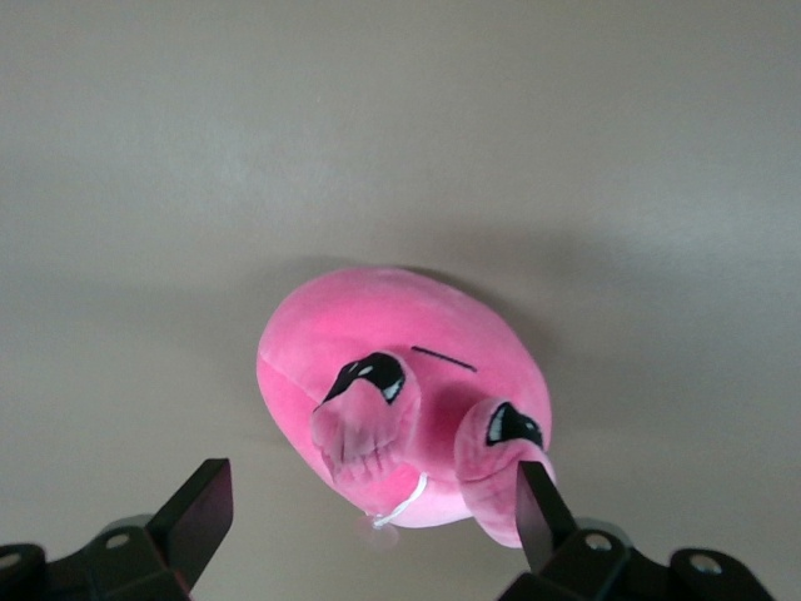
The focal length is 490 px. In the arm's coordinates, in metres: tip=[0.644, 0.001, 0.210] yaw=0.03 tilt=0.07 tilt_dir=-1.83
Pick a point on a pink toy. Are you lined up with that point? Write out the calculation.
Pink toy: at (404, 391)
Spot straight below the gripper: (378, 461)
Offset right in the image ≈ 0.011 m
Offset up in the image ≈ 0.021 m
Image right, in the arm's axes = (cos(yaw), sin(yaw)) = (cos(0.03), sin(0.03)) = (1.000, 0.030)
Image up, in the arm's axes = (-sin(yaw), cos(yaw)) = (-0.030, 1.000)
Move = offset right × image right + offset up × image up = 0.011 × (1.000, 0.030) + 0.021 × (-0.030, 1.000) = (0.010, 0.021) m
Target = tip + move = (0.644, 0.001) + (0.010, 0.021) = (0.654, 0.022) m
Distance to move = √(0.010² + 0.021²) = 0.023 m
Lined up (within 0.02 m)? 0.023 ≥ 0.02, so no
